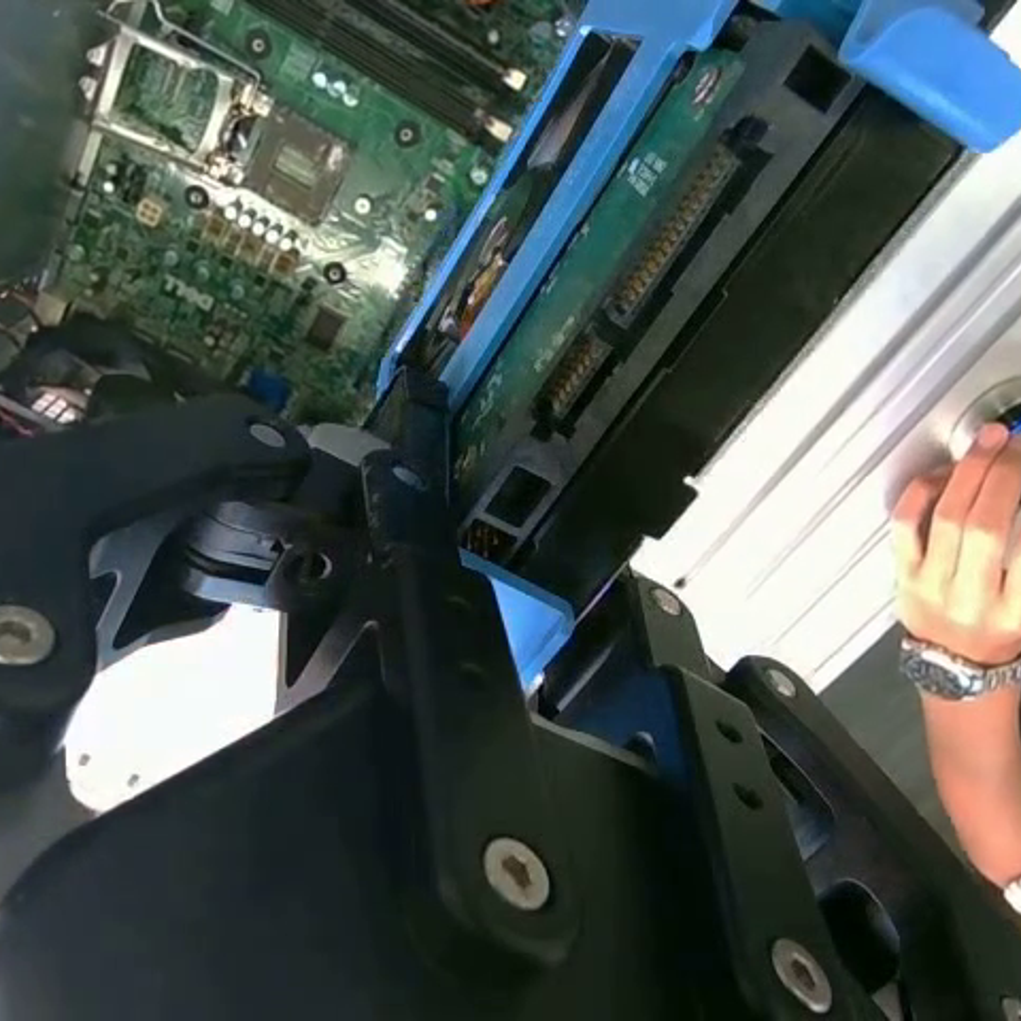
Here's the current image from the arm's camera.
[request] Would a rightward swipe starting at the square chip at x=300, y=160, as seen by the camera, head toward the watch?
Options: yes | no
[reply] yes
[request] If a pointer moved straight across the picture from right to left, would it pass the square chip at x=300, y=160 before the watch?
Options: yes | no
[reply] no
